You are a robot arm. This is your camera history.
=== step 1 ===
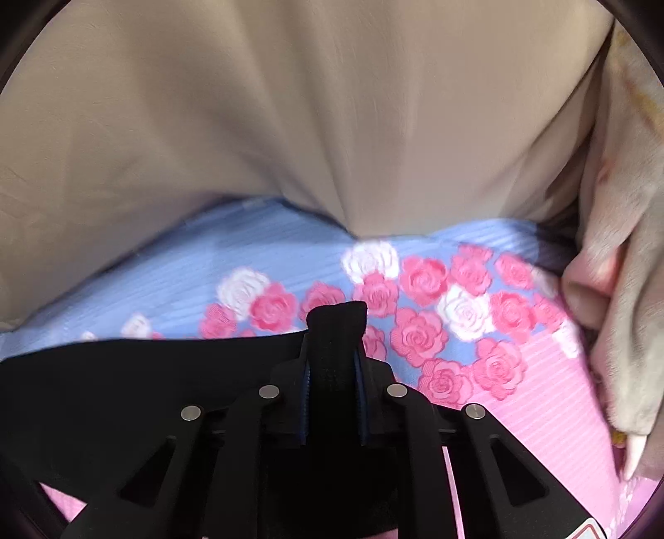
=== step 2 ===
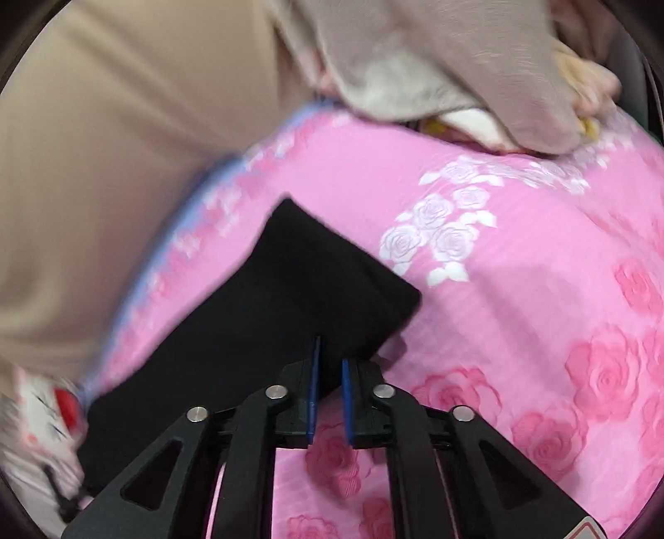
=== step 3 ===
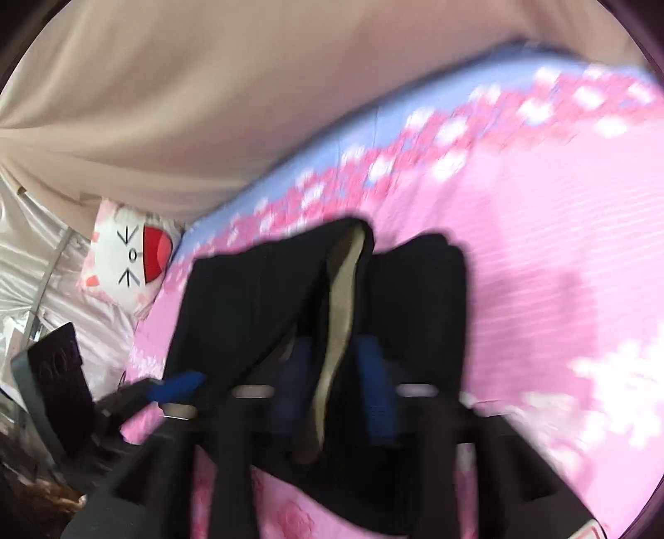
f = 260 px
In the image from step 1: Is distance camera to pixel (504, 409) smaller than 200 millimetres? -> yes
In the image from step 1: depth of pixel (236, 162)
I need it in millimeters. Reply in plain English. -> Seen from the camera, pixel (236, 162) lies at a depth of 148 millimetres.
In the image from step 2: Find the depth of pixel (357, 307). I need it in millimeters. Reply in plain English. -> Pixel (357, 307) lies at roughly 131 millimetres from the camera.
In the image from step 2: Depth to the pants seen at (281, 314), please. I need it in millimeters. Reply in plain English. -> Seen from the camera, the pants seen at (281, 314) lies at a depth of 166 millimetres.
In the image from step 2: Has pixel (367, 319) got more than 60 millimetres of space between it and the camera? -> yes
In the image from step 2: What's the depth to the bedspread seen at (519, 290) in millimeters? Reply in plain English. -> Looking through the camera, the bedspread seen at (519, 290) is about 92 millimetres away.
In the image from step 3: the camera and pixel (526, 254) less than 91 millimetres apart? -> no
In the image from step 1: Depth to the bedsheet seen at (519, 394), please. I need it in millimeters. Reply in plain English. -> The camera sees the bedsheet seen at (519, 394) at a depth of 121 millimetres.
